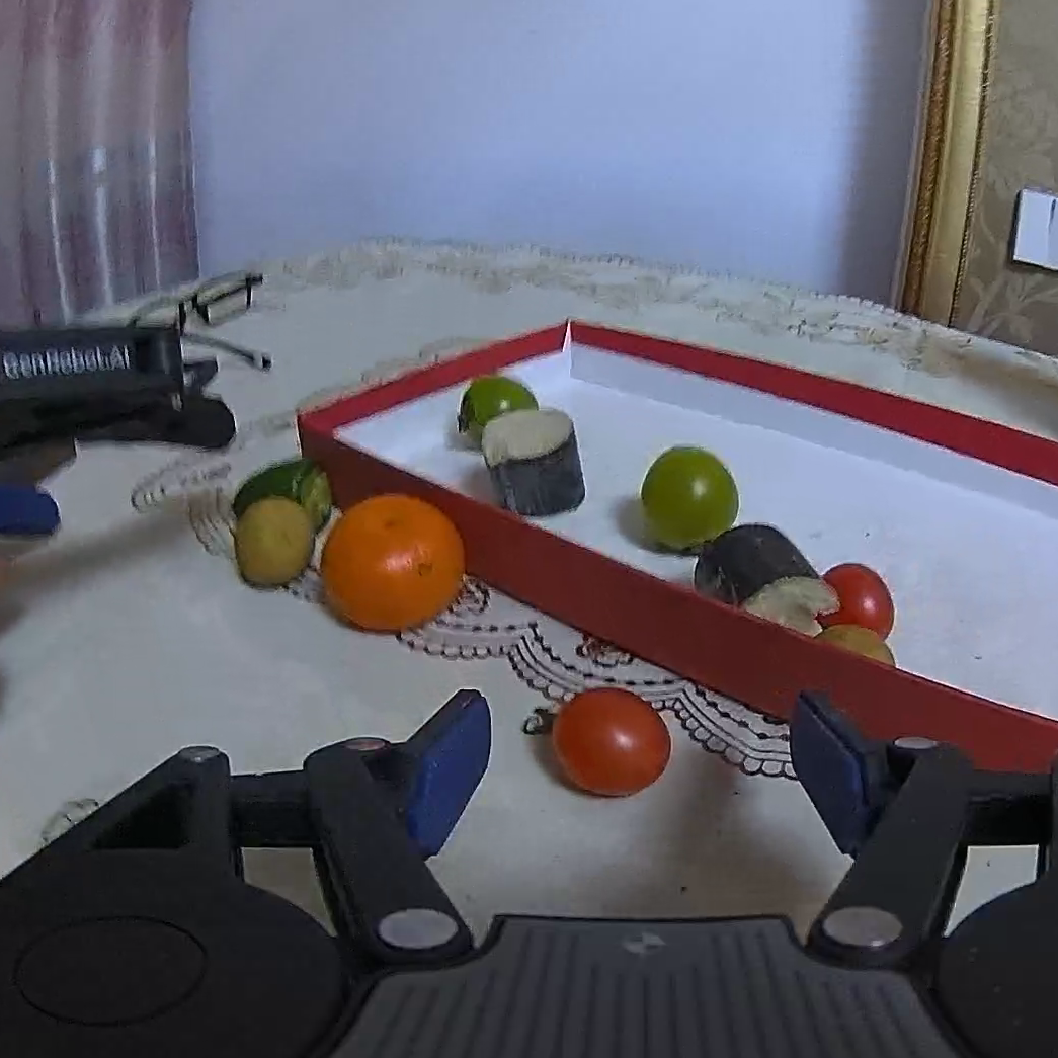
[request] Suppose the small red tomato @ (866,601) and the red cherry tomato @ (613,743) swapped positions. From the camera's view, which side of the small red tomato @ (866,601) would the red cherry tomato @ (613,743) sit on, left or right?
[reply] right
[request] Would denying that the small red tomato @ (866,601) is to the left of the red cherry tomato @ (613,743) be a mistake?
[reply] no
